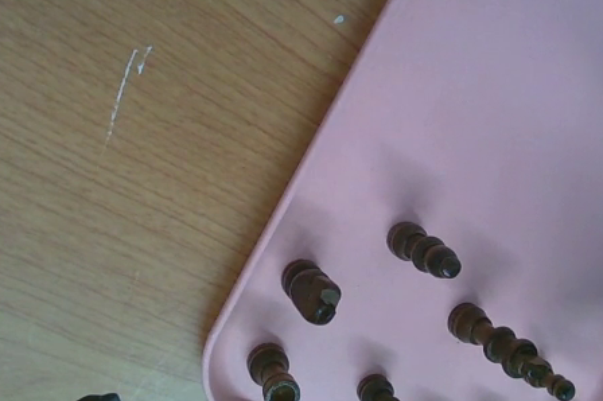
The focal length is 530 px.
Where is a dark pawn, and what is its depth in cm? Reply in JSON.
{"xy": [411, 242], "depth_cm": 21.9}
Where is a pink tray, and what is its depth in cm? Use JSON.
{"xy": [565, 90], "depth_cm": 24.5}
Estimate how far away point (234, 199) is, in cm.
20.3
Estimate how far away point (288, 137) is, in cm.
20.5
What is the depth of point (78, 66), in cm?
17.4
